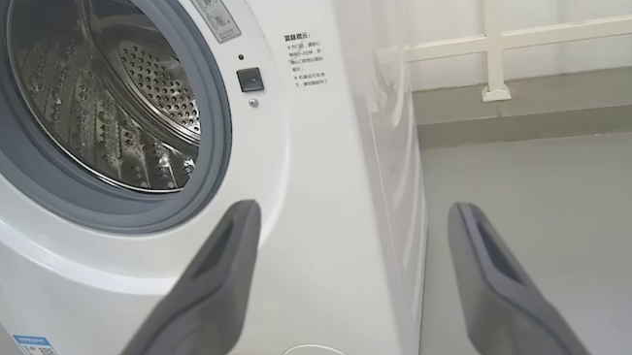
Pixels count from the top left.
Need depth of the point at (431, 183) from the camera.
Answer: roughly 1.113 m
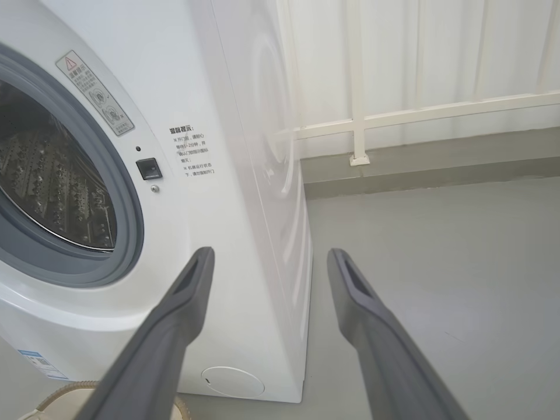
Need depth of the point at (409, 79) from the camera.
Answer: roughly 1.089 m
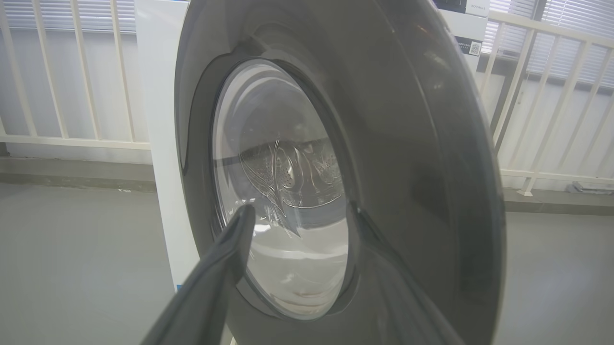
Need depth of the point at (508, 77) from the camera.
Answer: roughly 1.325 m
